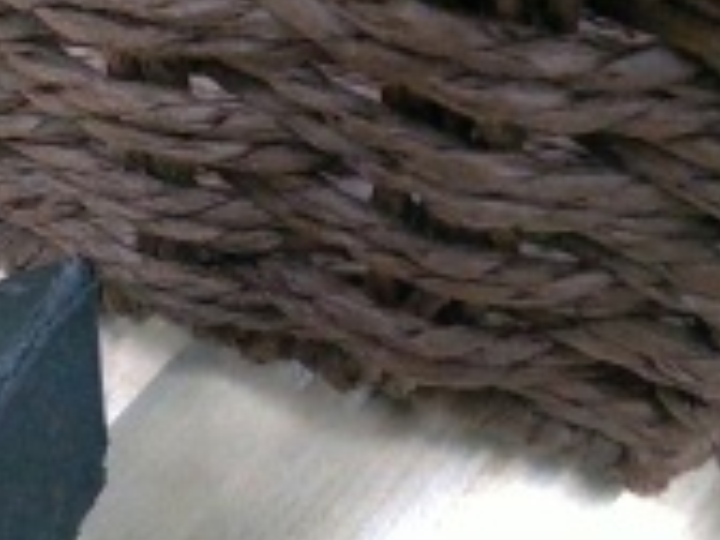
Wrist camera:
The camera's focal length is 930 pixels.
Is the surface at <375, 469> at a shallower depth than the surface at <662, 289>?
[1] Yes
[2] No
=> [2] No
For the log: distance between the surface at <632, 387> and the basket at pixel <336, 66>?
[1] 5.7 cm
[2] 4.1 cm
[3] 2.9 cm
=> [2] 4.1 cm
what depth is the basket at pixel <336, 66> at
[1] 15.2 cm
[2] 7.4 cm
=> [2] 7.4 cm
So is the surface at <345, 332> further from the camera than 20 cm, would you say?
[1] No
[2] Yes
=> [1] No
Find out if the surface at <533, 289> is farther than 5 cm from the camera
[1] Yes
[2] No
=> [1] Yes
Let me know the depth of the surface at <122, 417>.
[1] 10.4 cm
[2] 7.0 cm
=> [1] 10.4 cm
